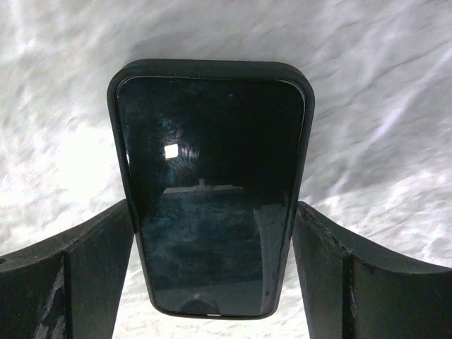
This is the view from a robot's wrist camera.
### What distance separates the phone from the camera? I need it in centimeters. Round it. Spell it out.
Eleven centimetres.

### I'm wondering whether the phone is less wide than 4 centimetres.
No.

